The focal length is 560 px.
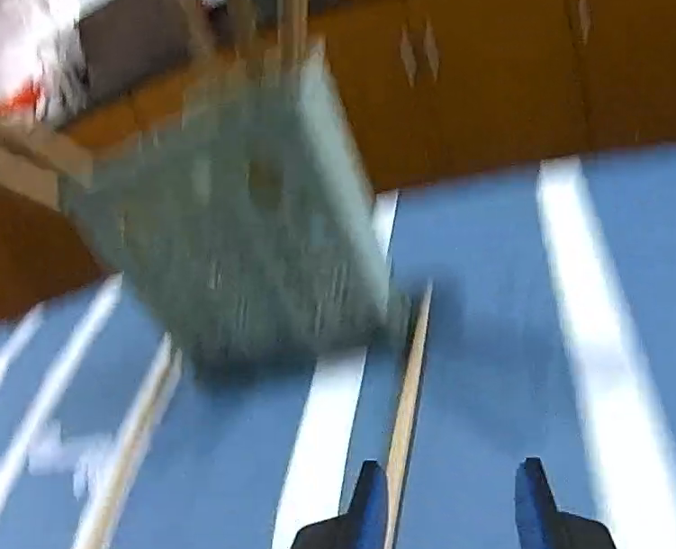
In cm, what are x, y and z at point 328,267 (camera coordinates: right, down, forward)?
(-0.5, -0.3, 26.1)

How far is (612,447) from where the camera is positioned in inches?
7.35

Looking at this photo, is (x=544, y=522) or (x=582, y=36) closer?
(x=544, y=522)

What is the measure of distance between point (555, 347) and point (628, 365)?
37 mm

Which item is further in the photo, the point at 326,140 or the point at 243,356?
the point at 243,356

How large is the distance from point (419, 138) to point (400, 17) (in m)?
0.326

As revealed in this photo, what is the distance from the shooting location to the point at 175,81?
1.381 metres

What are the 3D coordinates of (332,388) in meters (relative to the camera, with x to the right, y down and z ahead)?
(-0.003, 0.057, 0.279)

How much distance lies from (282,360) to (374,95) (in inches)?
46.39

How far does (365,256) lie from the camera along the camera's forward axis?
257 mm

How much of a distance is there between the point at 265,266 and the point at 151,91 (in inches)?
52.68

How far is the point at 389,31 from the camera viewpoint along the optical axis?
1261mm

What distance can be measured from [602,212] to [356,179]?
162mm

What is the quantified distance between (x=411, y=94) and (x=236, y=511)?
4.141 feet

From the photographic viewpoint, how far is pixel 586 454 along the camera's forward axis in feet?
0.621

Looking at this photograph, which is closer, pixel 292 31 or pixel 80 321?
pixel 292 31

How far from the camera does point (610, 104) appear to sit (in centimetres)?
127.2

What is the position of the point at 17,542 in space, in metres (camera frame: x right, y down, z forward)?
(-0.211, 0.154, 0.276)

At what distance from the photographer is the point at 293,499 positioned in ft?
0.751

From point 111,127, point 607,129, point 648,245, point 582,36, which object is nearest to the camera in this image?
point 648,245

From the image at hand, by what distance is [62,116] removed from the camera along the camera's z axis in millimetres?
1568

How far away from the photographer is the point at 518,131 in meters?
1.357

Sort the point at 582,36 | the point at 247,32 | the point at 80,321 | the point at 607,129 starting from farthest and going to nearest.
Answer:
the point at 607,129 > the point at 582,36 > the point at 80,321 > the point at 247,32
